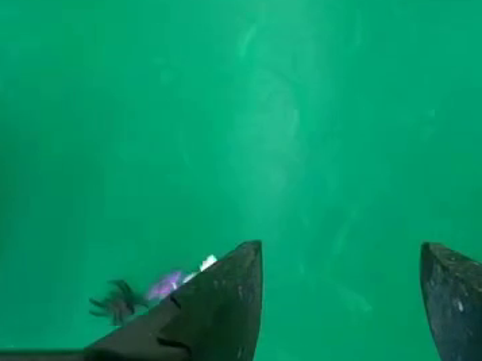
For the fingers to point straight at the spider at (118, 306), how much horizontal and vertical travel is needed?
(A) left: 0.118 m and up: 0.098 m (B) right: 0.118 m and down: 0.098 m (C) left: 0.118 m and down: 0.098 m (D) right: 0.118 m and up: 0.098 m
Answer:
C
